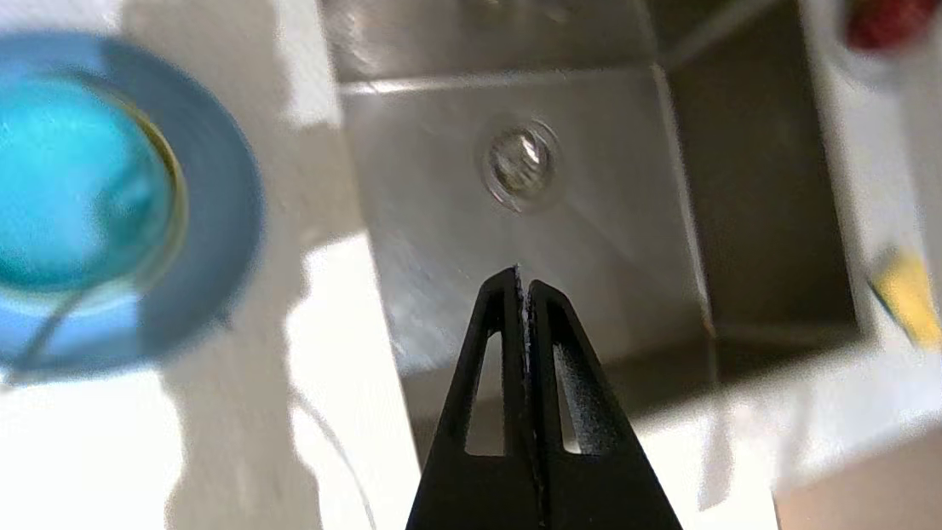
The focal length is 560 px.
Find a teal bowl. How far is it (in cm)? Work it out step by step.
Pixel: (44, 177)
Edge pixels: (46, 76), (46, 296)
Size in the image = 296 - 76 = 220 px
Real size ≈ 12.8 cm
Distance from the camera = focal length * real size / size in the image = 560 * 12.8 / 220 = 32.6 cm
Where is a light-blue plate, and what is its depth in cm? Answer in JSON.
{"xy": [109, 335], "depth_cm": 32.5}
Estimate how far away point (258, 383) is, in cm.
35.7
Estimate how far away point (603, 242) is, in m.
0.730
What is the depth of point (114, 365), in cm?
32.2
